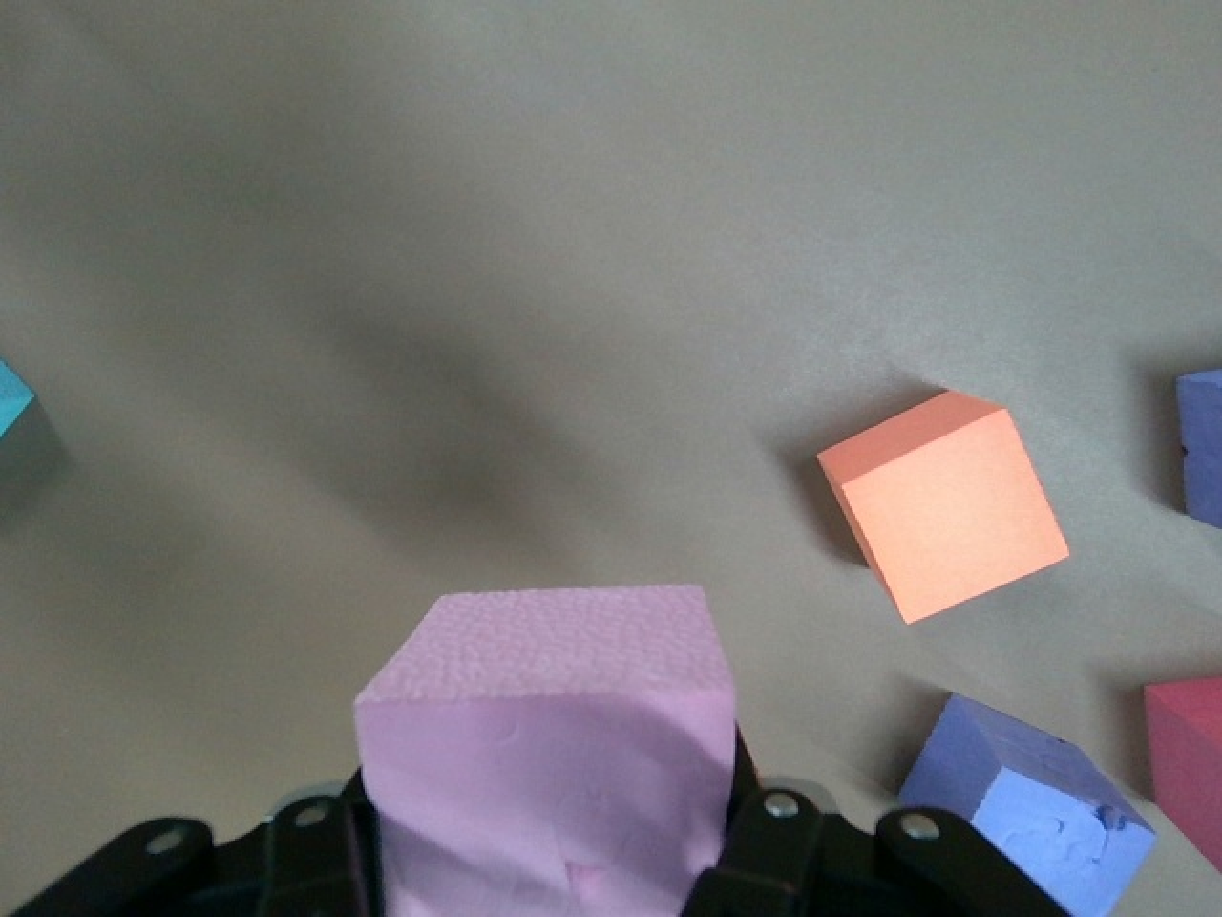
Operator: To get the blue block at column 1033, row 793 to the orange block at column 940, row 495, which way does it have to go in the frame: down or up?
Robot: Up
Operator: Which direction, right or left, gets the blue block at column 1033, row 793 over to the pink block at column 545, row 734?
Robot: Left
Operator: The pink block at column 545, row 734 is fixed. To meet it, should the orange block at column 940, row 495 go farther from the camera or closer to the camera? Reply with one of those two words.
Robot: Closer
